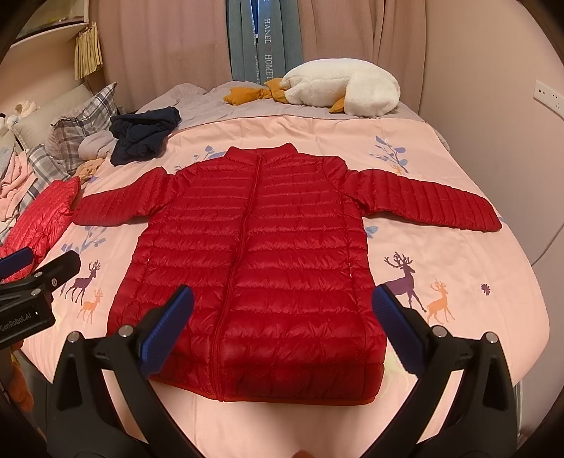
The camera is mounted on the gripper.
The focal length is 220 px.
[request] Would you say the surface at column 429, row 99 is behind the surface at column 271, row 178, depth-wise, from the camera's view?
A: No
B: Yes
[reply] B
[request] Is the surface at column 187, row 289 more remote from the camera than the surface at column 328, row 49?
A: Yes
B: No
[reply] B
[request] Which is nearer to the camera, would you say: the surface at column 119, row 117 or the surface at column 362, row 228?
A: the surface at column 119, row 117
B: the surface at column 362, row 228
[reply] B
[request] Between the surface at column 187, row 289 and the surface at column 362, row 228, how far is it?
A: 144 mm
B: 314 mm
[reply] B
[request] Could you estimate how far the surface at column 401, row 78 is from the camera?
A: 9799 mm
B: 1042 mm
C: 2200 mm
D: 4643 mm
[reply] B
